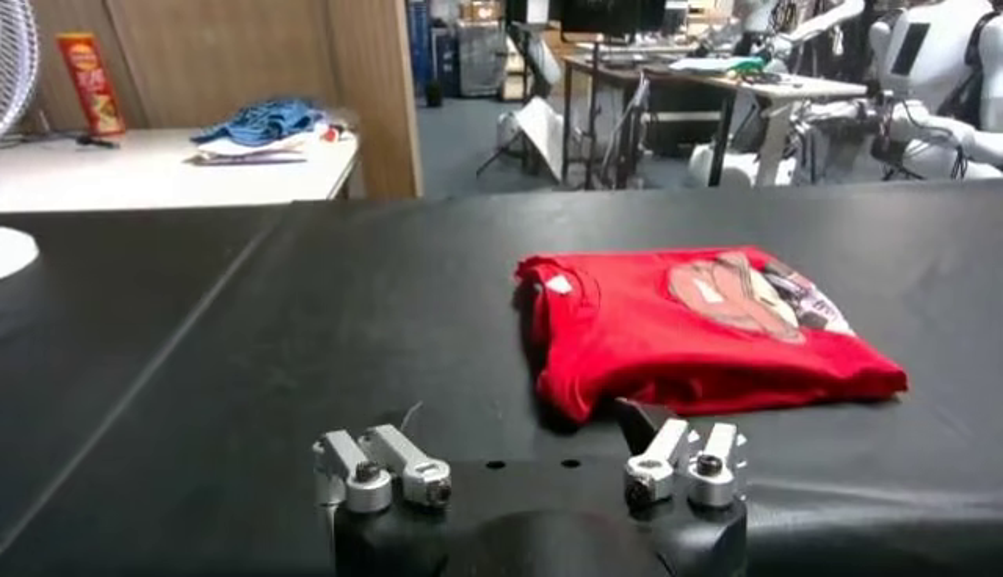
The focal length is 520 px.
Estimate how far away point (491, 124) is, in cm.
479.2
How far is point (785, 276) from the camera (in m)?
0.467
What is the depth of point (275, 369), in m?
0.406
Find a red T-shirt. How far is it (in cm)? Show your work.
Position in the image: (701, 331)
Edges: (535, 339), (845, 322)
Size in the image = √((845 − 535)² + (339 − 322)²) = 310 px
Actual size ≈ 25.2 cm
Distance from the camera = focal length × actual size ÷ size in the image = 520 × 25.2 ÷ 310 = 42.3 cm
